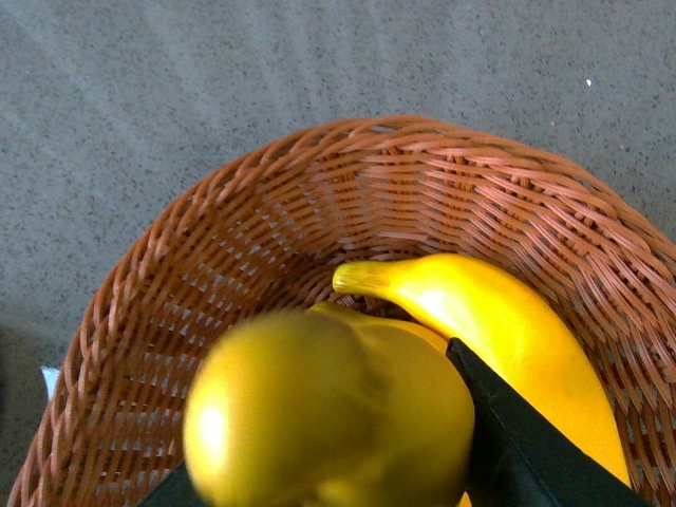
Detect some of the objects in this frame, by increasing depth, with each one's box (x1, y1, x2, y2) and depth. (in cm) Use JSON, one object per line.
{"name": "yellow banana", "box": [333, 253, 630, 486], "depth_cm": 15.6}
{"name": "brown wicker basket", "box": [10, 116, 676, 506], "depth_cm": 19.5}

